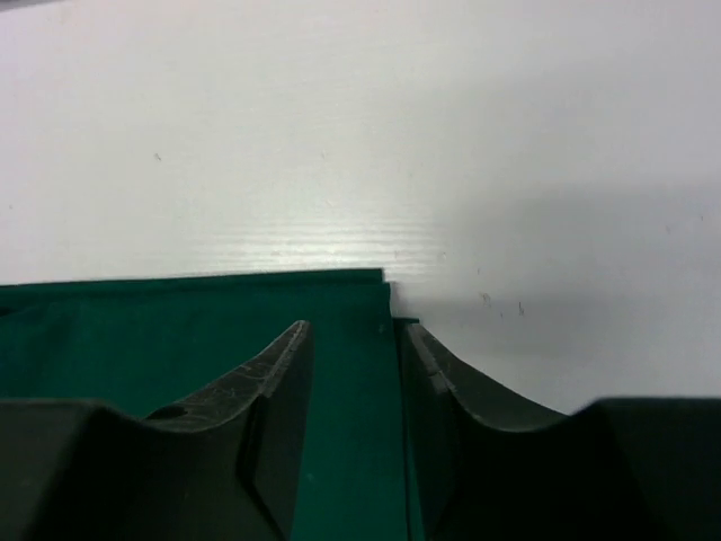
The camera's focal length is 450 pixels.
how far apart the point at [103, 126] and the point at [393, 344]
(Unit: centimetres) A rough figure will do. Just the number.
20
Checking: how far is the point at [219, 251] from the point at [510, 70] in centimetres? A rough figure will do. Just the number.
16
How far from the camera would you say the point at [103, 126] is in centimetres? A rough figure will do. Just the number.
24
The point at [219, 251] is how far from the camera in centimetres? A rough figure will do. Just the number.
23
I want to know how far the point at [393, 344] is from the camera. (Unit: centimetres) A rough figure will do. Just the number.
21
Please estimate how far the point at [363, 438] lies from the point at [95, 378]. (Unit: centimetres) A rough figure will do. Just the number.
15
Which is nearest the camera out of the point at [95, 378] and the point at [510, 70]?
point at [510, 70]
